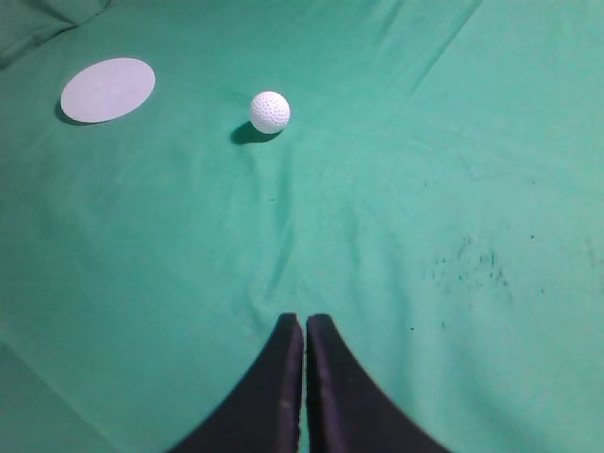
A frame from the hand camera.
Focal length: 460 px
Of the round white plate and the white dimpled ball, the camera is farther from the round white plate.
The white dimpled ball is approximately 38 mm in width.
